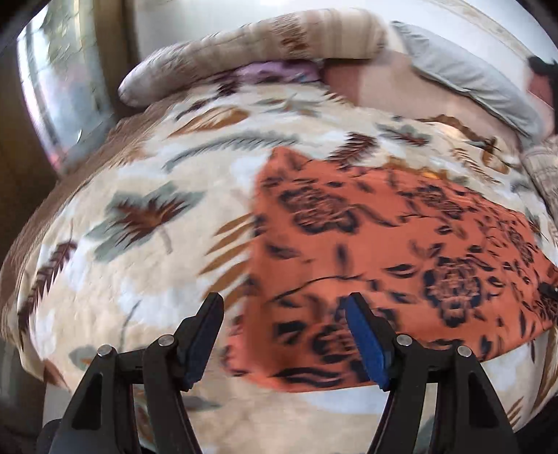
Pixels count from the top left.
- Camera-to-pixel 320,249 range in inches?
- Approximately 7.1 in
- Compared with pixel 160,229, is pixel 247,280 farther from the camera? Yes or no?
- No
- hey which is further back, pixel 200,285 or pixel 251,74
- Pixel 251,74
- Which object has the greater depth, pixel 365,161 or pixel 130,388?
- Pixel 365,161
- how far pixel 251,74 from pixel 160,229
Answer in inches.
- Approximately 18.2 in
